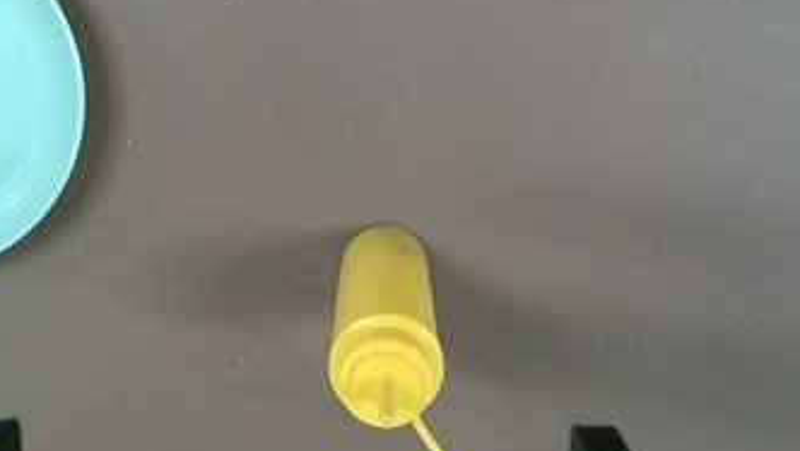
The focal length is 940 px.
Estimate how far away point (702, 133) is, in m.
0.503
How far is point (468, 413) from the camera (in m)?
0.533
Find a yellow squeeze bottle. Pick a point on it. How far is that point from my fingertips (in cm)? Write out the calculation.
Where the fingertips would meet: at (303, 445), depth ~ 16.4 cm
Yellow squeeze bottle: at (389, 360), depth ~ 37.4 cm
Ahead = object depth - fingertip depth = 37.4 - 16.4 = 21.0 cm
Right of the fingertips ~ 2.1 cm
Down from the fingertips ~ 4.2 cm
Distance = sqrt(ahead**2 + right**2 + down**2) = sqrt(21.0**2 + 2.1**2 + 4.2**2) = 21.5 cm
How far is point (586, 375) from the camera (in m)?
0.527
